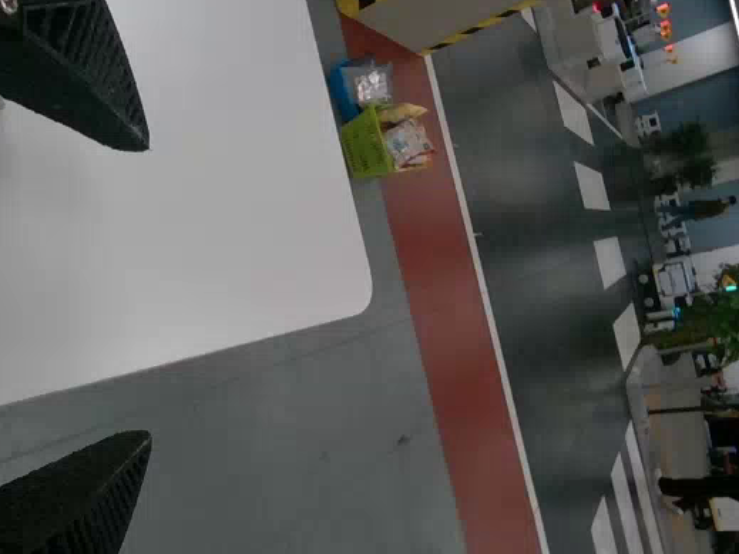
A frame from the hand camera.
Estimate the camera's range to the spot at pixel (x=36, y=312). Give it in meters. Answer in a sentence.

The spot at pixel (x=36, y=312) sits 0.28 m from the camera.

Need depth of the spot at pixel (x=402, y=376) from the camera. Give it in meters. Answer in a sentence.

The distance between the lens and the spot at pixel (x=402, y=376) is 2.22 m.

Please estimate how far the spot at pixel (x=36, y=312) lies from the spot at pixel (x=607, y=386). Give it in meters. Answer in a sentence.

The straight-line distance between the spot at pixel (x=36, y=312) and the spot at pixel (x=607, y=386) is 5.69 m.

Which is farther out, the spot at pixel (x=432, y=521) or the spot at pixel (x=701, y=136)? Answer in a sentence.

Given the spot at pixel (x=432, y=521) and the spot at pixel (x=701, y=136), the farther one from the lens is the spot at pixel (x=701, y=136).

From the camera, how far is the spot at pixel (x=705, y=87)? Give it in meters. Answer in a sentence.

The z-distance from the camera to the spot at pixel (x=705, y=87) is 10.60 m.

